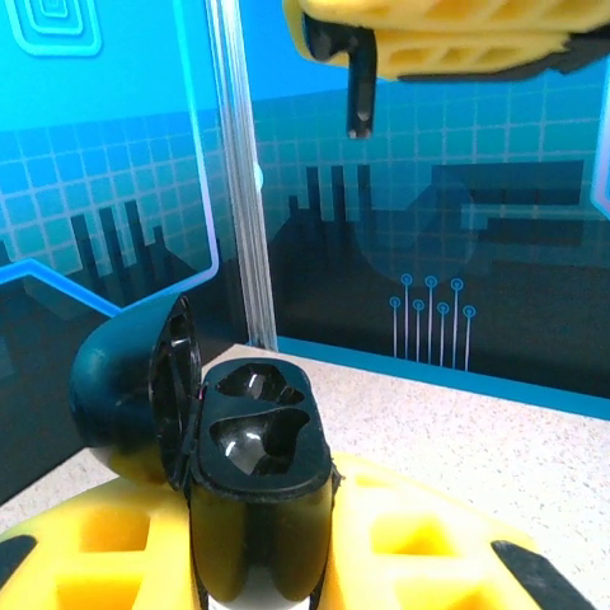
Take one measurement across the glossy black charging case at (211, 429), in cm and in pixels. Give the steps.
True span ~ 4.8 cm
Edge pixels: (118, 315), (324, 566)
Span in pixels = sqrt((324 - 118)**2 + (566 - 315)**2) = 325 px
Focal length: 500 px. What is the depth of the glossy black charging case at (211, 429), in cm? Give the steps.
Distance from the camera = focal length * true span / span in pixels = 500 * 4.8 / 325 = 7.4 cm
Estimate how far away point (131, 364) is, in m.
0.07
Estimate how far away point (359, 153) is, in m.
0.71
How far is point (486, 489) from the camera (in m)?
0.51
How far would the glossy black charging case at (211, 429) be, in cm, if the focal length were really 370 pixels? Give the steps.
Distance from the camera = focal length * true span / span in pixels = 370 * 4.8 / 325 = 5.5 cm
